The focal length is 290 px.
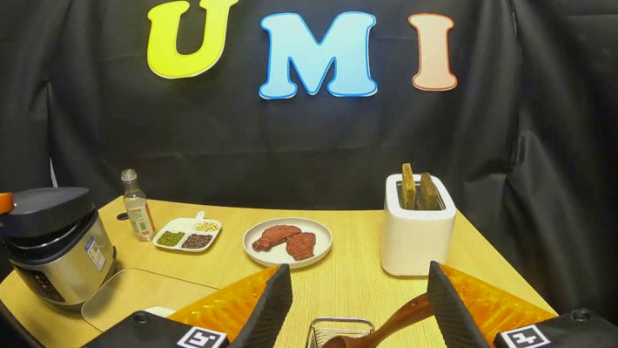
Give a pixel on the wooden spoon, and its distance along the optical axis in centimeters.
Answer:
(357, 346), 22.9 centimeters

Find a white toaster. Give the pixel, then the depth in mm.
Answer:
(417, 235), 455 mm

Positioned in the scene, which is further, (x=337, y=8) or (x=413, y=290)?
(x=337, y=8)

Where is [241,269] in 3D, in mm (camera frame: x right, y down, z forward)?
(-149, 230, 556)

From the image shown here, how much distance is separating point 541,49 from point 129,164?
4.954 ft

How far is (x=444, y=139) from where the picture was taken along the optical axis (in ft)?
2.937

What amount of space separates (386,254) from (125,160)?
3.043ft

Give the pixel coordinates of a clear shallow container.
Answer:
(136, 290)

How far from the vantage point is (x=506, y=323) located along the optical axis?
68 mm

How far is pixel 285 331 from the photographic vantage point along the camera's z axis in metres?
0.383

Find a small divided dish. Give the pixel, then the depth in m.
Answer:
[190,235], 0.667 m

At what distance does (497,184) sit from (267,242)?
802 millimetres

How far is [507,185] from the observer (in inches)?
32.21

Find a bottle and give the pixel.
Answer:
(136, 202)

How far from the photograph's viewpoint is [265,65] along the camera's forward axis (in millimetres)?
827

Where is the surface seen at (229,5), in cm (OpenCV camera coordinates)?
(-29.4, -60.6, 74.4)

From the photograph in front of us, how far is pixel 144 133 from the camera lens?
33.49 inches

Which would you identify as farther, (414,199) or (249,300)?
(414,199)

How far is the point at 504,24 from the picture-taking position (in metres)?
0.698

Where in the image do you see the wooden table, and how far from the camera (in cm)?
(357, 286), 49.0 cm

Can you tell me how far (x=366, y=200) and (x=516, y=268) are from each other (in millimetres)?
630

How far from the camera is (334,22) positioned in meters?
0.779
